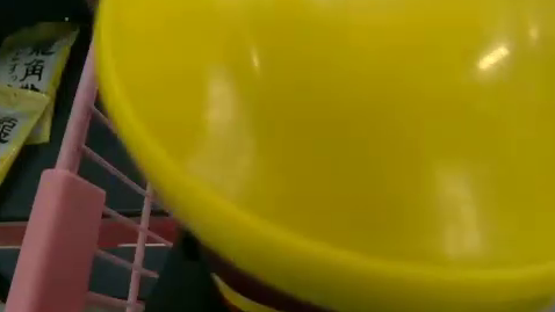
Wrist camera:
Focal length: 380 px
Input: How far back from the lens is the surface at (80, 298)?
A) 14.6 cm B) 21.5 cm C) 31.5 cm
Output: A
Input: In three-dimensional space, how far apart are the surface at (52, 110) and the surface at (80, 298)?
A) 39.3 cm B) 19.3 cm
Output: A
Input: How far does the camera sit from the surface at (29, 14)?
A) 83.8 cm B) 136.3 cm C) 51.5 cm D) 31.7 cm
Output: C
